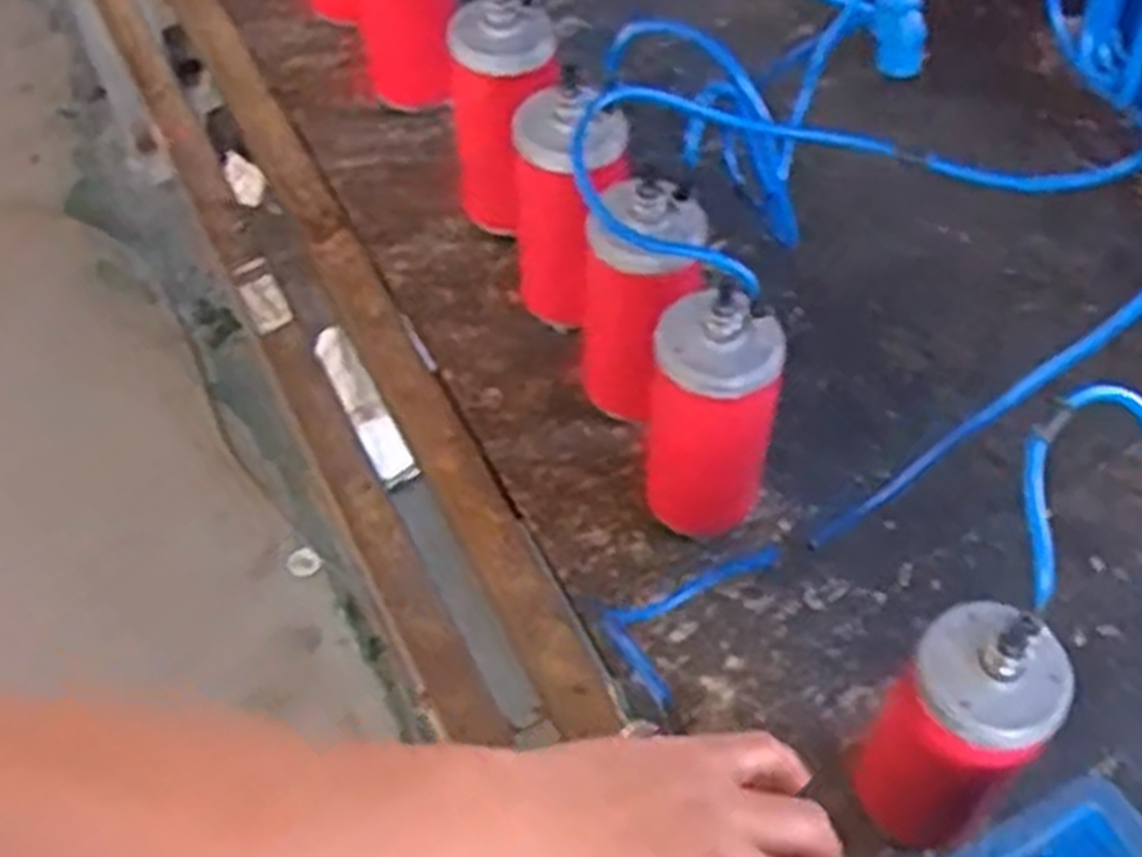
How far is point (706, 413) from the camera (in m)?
0.702
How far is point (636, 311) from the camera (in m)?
0.745
